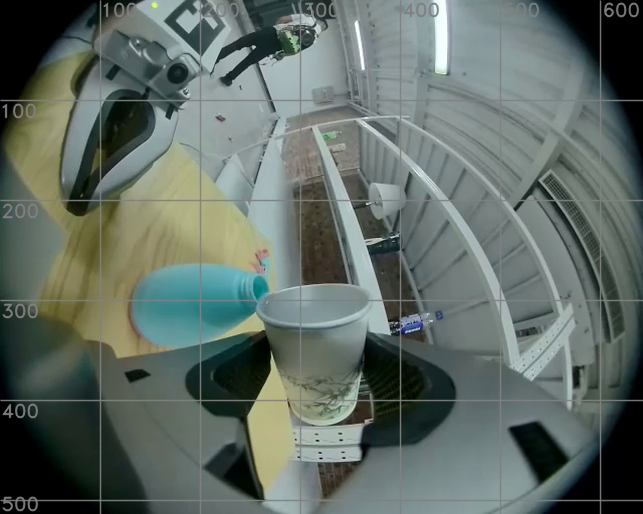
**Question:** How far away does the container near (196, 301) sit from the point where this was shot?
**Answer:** roughly 8.4 cm

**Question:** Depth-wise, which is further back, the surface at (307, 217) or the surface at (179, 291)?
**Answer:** the surface at (307, 217)

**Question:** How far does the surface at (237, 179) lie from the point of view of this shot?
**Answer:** roughly 126.2 cm

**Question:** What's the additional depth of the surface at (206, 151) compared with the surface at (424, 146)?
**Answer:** roughly 15.7 cm

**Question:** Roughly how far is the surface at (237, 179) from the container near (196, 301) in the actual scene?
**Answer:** roughly 157.3 cm

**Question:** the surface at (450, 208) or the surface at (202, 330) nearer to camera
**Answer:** the surface at (202, 330)

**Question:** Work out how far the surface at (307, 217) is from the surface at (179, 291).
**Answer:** roughly 149.0 cm

